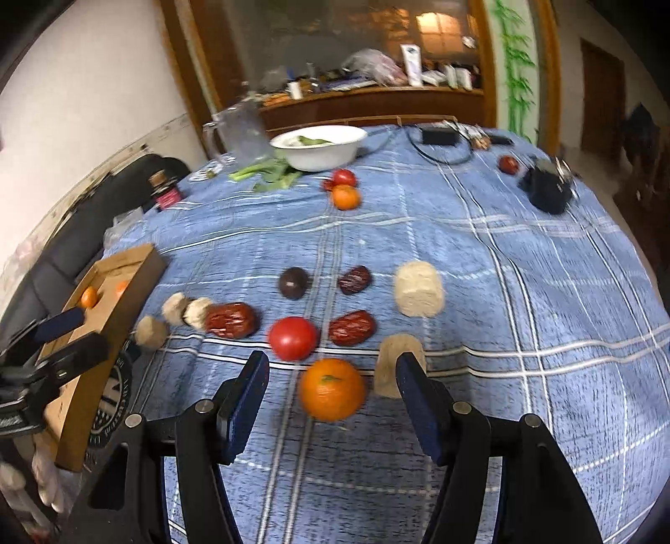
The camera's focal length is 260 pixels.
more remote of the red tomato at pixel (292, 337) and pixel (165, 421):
the red tomato at pixel (292, 337)
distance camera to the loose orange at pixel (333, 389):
4.9 inches
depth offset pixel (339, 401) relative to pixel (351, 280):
-2.8 inches
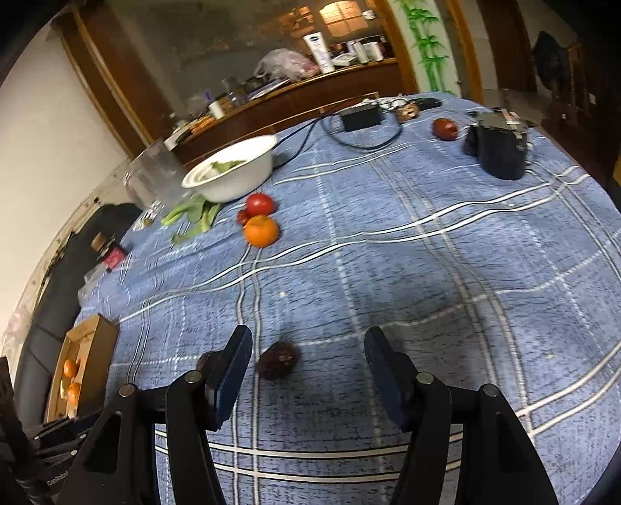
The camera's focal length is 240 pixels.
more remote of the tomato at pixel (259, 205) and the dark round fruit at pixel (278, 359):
the tomato
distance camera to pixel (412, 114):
11.9 inches
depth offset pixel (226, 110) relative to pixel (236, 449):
27.6 inches
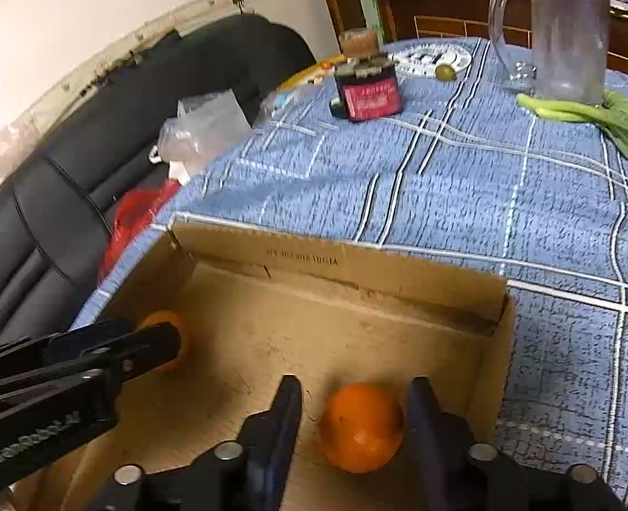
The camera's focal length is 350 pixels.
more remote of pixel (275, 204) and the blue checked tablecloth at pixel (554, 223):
pixel (275, 204)
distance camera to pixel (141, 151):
34.2 inches
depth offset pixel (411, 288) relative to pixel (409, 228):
-2.2 inches
